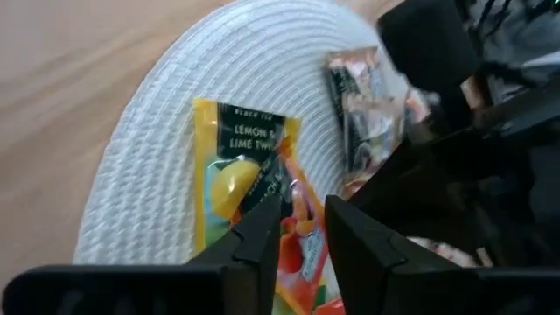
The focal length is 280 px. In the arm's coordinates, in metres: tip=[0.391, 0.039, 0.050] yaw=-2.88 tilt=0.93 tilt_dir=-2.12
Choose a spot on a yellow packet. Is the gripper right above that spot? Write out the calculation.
Yellow packet: at (229, 166)
Where the gripper would land: (243, 213)
Gap right in the image ≈ -0.010 m
Gap up in the image ≈ 0.021 m
Image right, in the arm's axes = (cos(yaw), sin(yaw)) = (cos(-2.88), sin(-2.88)) = (-0.966, -0.259)
Image up, in the arm's axes = (-sin(yaw), cos(yaw)) = (0.259, -0.966)
Move = gap right × image right + gap up × image up = -0.010 × (-0.966, -0.259) + 0.021 × (0.259, -0.966) = (0.015, -0.018) m
New position = tip + move = (0.391, 0.039) + (0.015, -0.018) = (0.406, 0.021) m
Length of the move = √(0.015² + (-0.018)²) = 0.023 m
Lined up (within 0.02 m)? 0.023 ≥ 0.02, so no
